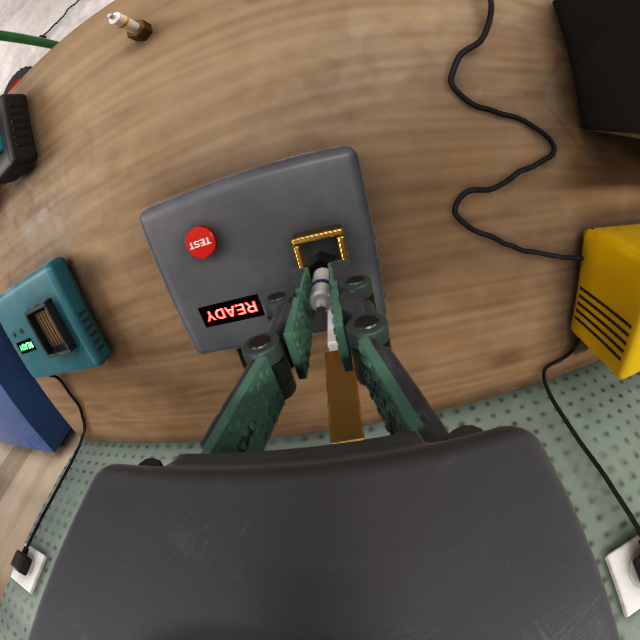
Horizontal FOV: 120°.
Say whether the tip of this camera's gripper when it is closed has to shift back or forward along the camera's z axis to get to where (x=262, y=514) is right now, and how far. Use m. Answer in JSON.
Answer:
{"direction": "back", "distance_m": 0.131}

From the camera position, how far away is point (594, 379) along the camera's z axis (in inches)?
13.77

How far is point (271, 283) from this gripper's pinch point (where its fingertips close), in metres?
0.101

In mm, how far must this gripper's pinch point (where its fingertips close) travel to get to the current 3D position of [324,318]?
106

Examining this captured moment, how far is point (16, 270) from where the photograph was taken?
0.312 metres

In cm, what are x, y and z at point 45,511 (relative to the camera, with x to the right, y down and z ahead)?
(-50.1, 35.0, 31.7)

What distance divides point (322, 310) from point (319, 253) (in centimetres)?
6.0

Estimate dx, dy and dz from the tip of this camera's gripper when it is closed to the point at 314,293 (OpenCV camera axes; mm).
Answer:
(-4, -1, -7)

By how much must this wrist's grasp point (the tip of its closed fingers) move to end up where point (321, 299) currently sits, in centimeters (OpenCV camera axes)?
(0.0, 0.2, -0.8)

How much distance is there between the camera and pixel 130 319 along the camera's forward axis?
0.351 m

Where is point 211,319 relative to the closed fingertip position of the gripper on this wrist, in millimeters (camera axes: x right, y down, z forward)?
(-104, 13, 108)

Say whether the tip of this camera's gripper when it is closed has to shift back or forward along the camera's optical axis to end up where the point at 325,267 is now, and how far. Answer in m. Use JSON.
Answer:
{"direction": "forward", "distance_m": 0.024}

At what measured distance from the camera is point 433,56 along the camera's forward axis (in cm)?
20.0

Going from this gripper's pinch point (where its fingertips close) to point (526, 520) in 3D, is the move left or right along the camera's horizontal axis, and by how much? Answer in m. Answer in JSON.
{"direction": "right", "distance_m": 0.025}

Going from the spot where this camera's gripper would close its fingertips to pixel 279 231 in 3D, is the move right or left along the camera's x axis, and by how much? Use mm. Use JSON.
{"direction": "left", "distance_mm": 33}

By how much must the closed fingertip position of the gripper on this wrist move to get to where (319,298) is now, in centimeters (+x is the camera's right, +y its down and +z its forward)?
(-0.1, 0.2, -0.7)

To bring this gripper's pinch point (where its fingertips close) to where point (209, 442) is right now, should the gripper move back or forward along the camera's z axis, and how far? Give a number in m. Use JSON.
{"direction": "back", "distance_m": 0.093}

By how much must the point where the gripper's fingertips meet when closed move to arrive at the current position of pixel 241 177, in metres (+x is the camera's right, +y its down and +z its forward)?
(-0.062, -0.098, 0.046)
